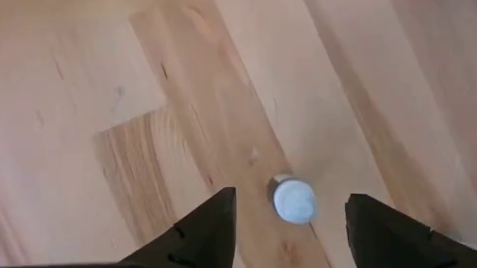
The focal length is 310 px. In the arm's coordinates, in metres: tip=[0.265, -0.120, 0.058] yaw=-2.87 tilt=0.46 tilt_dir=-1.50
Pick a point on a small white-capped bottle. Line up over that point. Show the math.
Small white-capped bottle: at (294, 201)
Going straight down, the gripper lands at: (286, 199)
Error right in the picture ≈ 0.003 m
Error up in the picture ≈ -0.001 m
Picture right, in the arm's axes = (cos(yaw), sin(yaw)) = (cos(-2.87), sin(-2.87)) = (-0.963, -0.268)
Picture up, in the arm's axes = (-sin(yaw), cos(yaw)) = (0.268, -0.963)
Move = error right * picture right + error up * picture up = 0.003 * (-0.963, -0.268) + (-0.001) * (0.268, -0.963) = (-0.003, 0.000) m
New position = tip + move = (0.265, -0.120) + (-0.003, 0.000) = (0.262, -0.120) m
Length of the move = sqrt((-0.003)^2 + 0.000^2) = 0.003 m
Lined up already (within 0.02 m)? 0.003 < 0.02, so yes
